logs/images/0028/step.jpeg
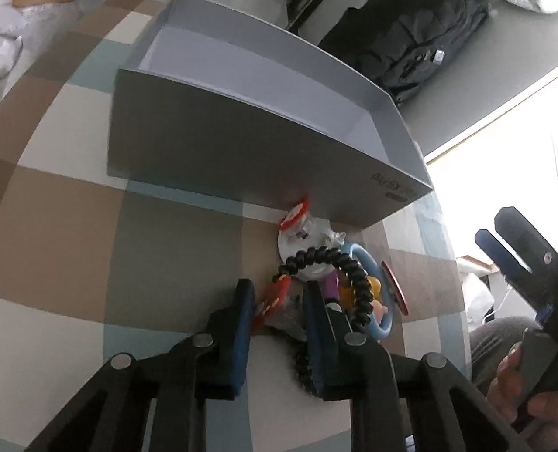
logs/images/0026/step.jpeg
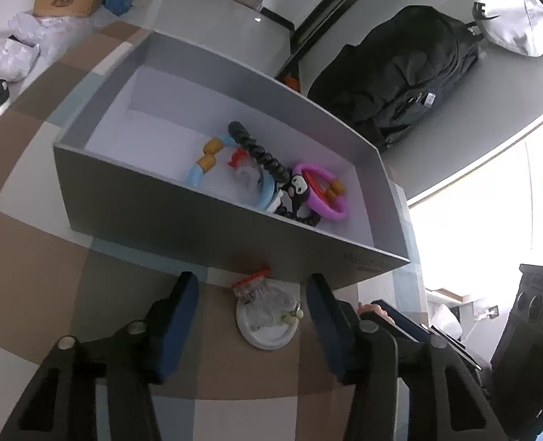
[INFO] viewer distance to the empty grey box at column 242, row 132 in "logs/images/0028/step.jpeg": 97 mm
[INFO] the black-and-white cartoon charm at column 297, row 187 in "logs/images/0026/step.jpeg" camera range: 163 mm
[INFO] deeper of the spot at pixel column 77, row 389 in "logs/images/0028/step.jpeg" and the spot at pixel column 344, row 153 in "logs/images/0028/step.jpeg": The spot at pixel column 344, row 153 in "logs/images/0028/step.jpeg"
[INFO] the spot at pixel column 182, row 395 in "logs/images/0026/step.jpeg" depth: 91 mm
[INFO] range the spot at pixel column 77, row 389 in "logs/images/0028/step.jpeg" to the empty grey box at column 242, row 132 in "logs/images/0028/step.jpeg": 121 mm
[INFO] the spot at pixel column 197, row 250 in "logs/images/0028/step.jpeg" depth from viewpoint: 122 mm
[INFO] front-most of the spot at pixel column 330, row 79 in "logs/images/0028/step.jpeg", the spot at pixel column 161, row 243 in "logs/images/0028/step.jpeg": The spot at pixel column 161, row 243 in "logs/images/0028/step.jpeg"
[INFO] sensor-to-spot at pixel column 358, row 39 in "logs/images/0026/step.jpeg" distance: 777 mm
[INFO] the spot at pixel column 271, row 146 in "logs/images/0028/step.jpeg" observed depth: 106 mm
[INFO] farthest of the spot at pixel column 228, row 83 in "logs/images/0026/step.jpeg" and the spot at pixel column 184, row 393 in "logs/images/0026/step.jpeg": The spot at pixel column 228, row 83 in "logs/images/0026/step.jpeg"
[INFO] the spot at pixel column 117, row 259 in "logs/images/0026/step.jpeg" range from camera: 102 mm
